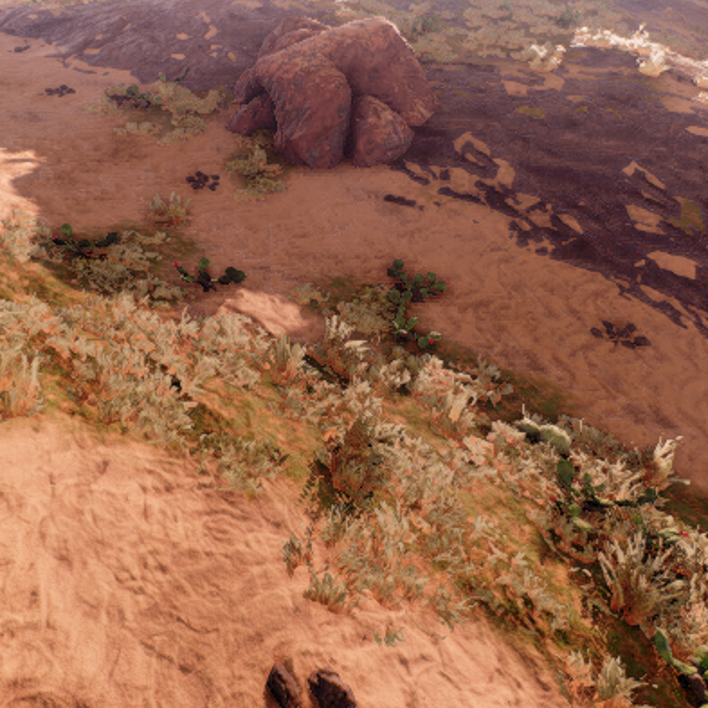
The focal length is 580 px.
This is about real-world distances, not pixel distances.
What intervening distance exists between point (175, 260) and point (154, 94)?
7868 mm

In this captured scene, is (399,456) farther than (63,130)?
No

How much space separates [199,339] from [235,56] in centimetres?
1138

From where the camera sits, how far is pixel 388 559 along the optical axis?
13.0 ft

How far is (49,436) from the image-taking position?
3533 millimetres

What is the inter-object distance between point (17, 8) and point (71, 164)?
16.3 m

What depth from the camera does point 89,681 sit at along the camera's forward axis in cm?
254

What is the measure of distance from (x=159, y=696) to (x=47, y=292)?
374cm

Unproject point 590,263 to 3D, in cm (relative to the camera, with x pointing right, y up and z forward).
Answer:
(364, 148, 937)

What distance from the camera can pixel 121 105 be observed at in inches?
477

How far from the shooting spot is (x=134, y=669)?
268 cm

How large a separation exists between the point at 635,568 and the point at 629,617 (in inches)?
12.7

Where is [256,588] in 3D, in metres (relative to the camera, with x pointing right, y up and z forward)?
(-0.56, -1.27, 3.39)

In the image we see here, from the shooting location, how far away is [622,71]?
12.7 meters

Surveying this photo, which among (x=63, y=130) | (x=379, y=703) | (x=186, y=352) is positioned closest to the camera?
(x=379, y=703)

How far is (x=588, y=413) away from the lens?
6.62m

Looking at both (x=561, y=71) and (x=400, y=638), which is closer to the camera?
(x=400, y=638)

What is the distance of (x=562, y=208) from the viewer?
33.2ft

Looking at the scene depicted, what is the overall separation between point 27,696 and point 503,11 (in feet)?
62.7

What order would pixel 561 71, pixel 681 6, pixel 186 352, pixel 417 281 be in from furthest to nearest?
pixel 681 6, pixel 561 71, pixel 417 281, pixel 186 352

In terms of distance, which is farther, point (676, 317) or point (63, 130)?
point (63, 130)

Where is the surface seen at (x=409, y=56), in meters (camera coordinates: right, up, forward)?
(1.18, 6.31, 11.59)

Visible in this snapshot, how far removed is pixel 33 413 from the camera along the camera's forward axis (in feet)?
11.5
